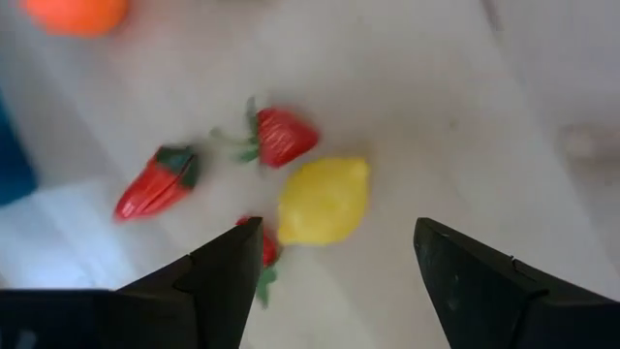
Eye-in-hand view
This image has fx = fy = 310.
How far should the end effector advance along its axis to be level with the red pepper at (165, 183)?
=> 0.069 m
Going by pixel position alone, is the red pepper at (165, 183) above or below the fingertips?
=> above
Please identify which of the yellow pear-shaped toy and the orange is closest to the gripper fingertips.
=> the yellow pear-shaped toy
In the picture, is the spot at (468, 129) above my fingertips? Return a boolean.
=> true
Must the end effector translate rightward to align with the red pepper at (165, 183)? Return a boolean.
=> false
